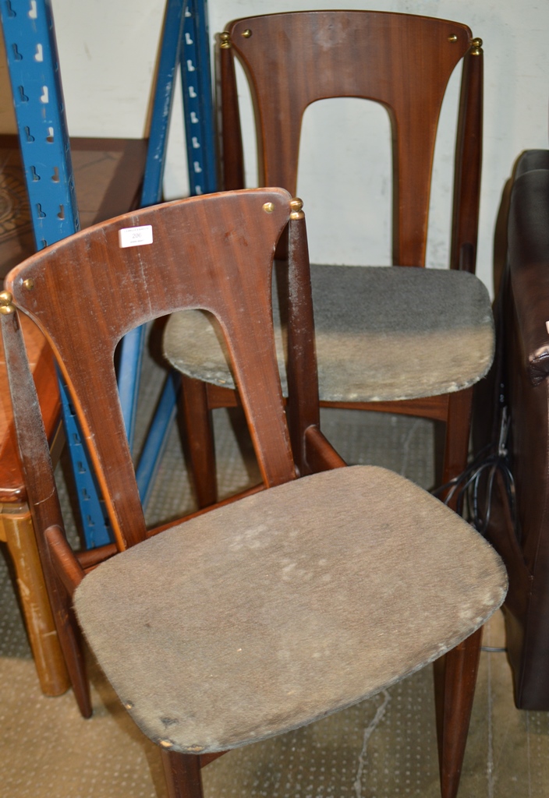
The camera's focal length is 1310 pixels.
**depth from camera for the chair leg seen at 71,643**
Approximately 1.84 metres

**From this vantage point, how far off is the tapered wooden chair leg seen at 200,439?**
Approximately 2.06 metres

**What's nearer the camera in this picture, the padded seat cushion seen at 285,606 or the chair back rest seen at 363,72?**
The padded seat cushion

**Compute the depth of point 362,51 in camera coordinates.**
Approximately 2.02 metres

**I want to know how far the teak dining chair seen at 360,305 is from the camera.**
Approximately 2.03 metres

